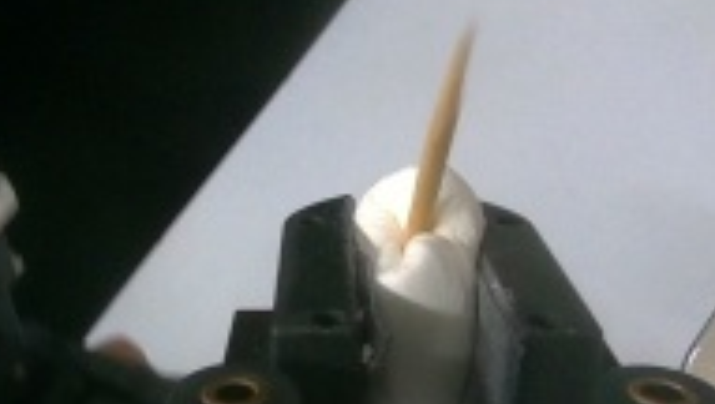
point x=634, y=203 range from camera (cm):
27
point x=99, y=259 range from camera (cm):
96
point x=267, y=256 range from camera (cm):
41
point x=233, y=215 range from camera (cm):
46
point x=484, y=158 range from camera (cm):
34
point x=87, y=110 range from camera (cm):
89
